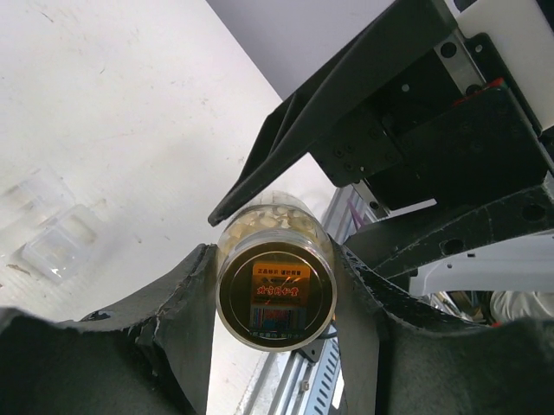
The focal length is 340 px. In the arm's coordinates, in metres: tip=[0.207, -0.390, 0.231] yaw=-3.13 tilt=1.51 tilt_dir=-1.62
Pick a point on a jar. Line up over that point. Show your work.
Jar: at (275, 302)
Going straight down, the gripper lands at: (277, 251)
Offset right in the image ≈ -0.017 m
Offset up in the image ≈ -0.032 m
Image right, in the arm's axes = (cos(yaw), sin(yaw)) = (cos(-3.13), sin(-3.13)) = (-1.000, -0.012)
Image up, in the arm's axes = (-sin(yaw), cos(yaw)) = (0.012, -1.000)
Move = offset right × image right + offset up × image up = -0.017 × (-1.000, -0.012) + (-0.032) × (0.012, -1.000) = (0.017, 0.032) m
New position = tip + move = (0.207, -0.390) + (0.017, 0.032) = (0.224, -0.358) m
Length of the move = √(0.017² + 0.032²) = 0.036 m
Lined up before moving (within 0.02 m)? 0.036 ≥ 0.02, so no
